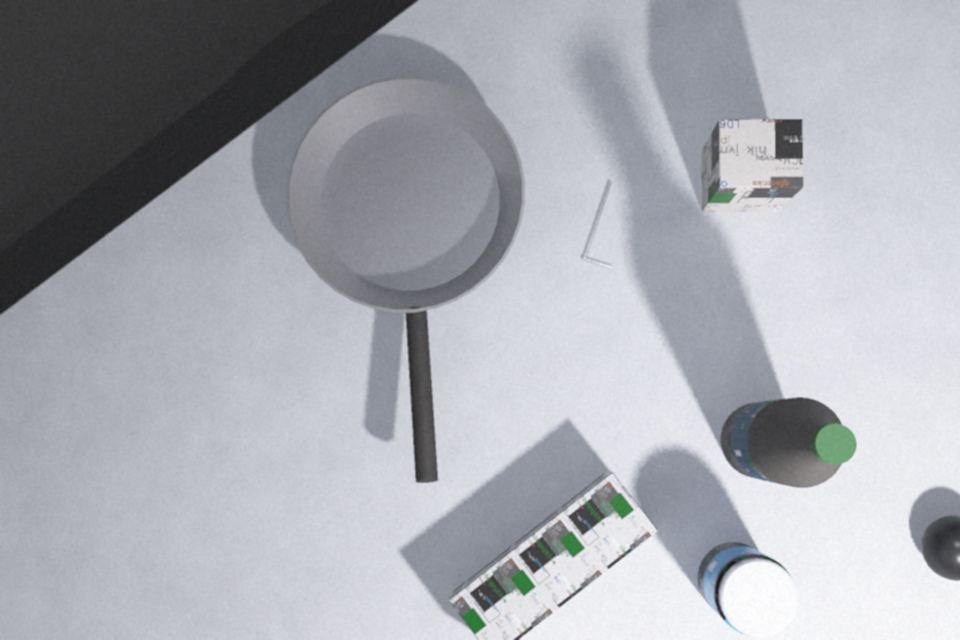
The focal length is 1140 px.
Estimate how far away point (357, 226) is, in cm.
117.8
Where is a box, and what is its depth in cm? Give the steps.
Location: (553, 561)
Edge pixels: (470, 627), (633, 500)
Apparent span = √((633 − 470)² + (627 − 500)²) = 207 px
Real span ≈ 19.4 cm
Distance = focal length × real span ÷ apparent span = 1140 × 19.4 ÷ 207 = 106.8 cm
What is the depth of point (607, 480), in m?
1.074
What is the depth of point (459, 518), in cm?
114.7
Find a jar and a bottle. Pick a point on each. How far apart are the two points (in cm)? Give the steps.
Jar: pixel (747, 589), depth ≈ 99.2 cm
Bottle: pixel (787, 441), depth ≈ 91.4 cm
Offset across the image ≈ 13.8 cm
Depth offset = 99.2 − 91.4 = 7.8 cm
Total distance = √(offset across the image² + depth offset²) = √(13.8² + 7.8²) = 15.9 cm
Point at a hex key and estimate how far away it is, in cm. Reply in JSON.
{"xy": [594, 230], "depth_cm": 116.5}
